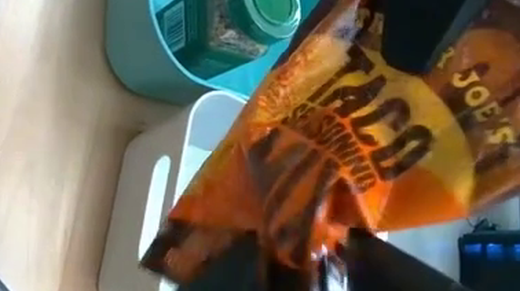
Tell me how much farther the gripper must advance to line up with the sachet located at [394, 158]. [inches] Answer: Around 0.2 inches forward.
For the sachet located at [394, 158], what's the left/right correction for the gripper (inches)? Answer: From here, 0.9 inches to the right.
